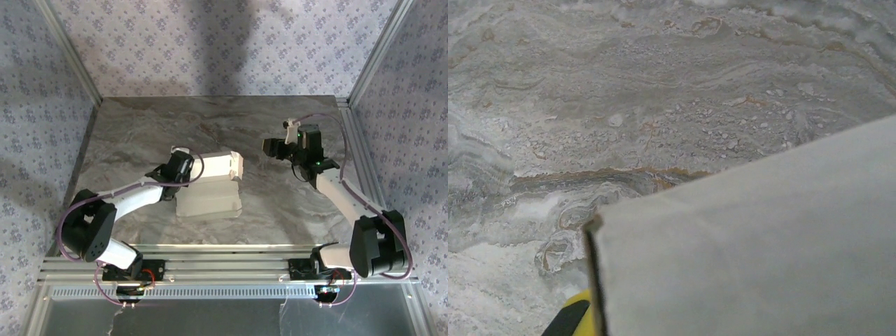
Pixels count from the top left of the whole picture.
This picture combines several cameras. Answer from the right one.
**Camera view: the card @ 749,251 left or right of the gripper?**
It's right for the card @ 749,251.

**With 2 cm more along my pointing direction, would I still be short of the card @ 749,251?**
Yes

